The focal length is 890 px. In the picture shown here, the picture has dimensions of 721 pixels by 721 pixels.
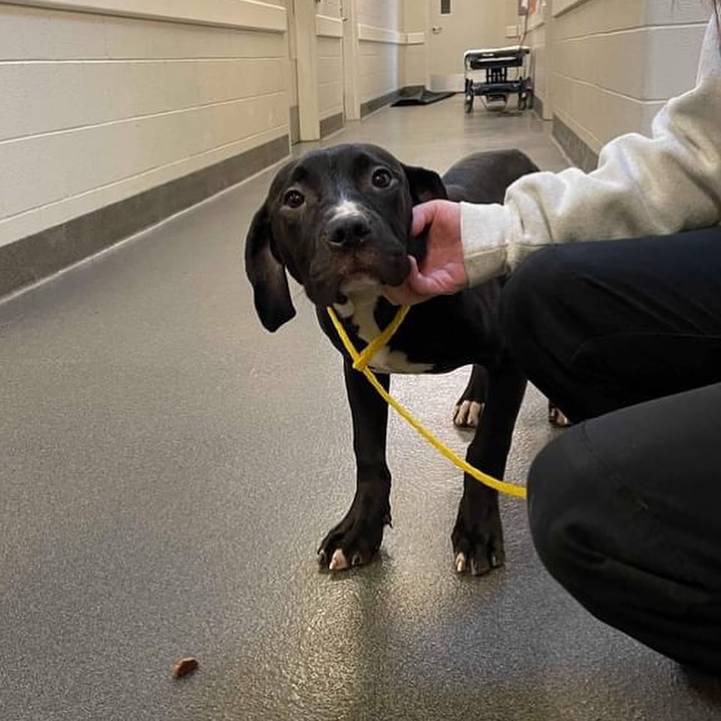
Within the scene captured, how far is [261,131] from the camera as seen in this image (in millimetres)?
6211

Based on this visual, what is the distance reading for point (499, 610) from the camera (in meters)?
1.23

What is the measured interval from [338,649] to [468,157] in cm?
117

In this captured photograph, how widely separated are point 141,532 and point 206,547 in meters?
0.13

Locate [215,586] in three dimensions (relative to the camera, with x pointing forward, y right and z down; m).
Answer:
(1.32, -0.21, 0.33)

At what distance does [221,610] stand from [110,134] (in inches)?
117

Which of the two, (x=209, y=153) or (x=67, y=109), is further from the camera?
(x=209, y=153)

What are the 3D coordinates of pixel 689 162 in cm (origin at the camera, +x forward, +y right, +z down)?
(96, 35, -21)

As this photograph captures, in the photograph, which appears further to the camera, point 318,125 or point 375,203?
point 318,125

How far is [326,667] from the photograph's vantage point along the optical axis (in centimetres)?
112

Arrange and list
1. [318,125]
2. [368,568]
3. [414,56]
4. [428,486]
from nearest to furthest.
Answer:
[368,568], [428,486], [318,125], [414,56]

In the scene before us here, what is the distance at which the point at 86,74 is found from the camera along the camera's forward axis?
11.6 feet

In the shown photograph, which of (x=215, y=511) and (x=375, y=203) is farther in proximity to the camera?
(x=215, y=511)

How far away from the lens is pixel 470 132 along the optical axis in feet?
25.7

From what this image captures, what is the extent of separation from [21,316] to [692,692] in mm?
2299

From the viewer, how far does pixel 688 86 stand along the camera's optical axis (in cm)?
275

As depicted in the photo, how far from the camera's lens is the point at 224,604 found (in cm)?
127

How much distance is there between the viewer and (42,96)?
320 cm

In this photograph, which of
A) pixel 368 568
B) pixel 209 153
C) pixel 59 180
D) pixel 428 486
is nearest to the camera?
pixel 368 568

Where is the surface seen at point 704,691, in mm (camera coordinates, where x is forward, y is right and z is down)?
(1029, 397, 382)

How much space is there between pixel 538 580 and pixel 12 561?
0.82m

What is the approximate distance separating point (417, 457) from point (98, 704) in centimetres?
80

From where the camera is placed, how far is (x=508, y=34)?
567 inches
